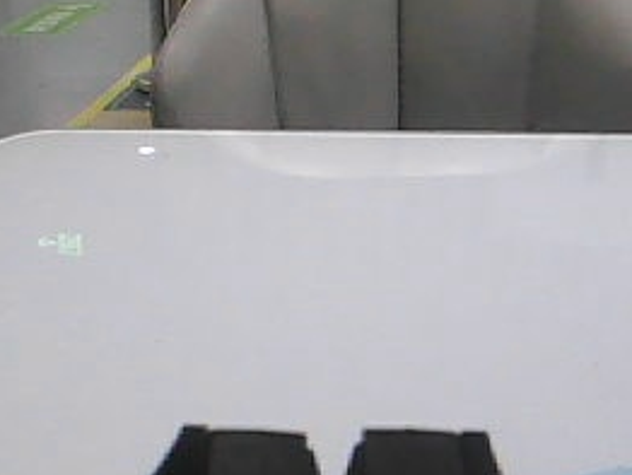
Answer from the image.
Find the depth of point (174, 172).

about 83.2 cm

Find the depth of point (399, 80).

about 116.8 cm

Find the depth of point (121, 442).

about 49.4 cm

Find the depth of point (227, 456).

about 10.7 cm

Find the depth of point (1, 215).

about 74.6 cm

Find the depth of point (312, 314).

about 61.0 cm

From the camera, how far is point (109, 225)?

about 73.4 cm

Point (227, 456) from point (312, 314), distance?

about 50.3 cm

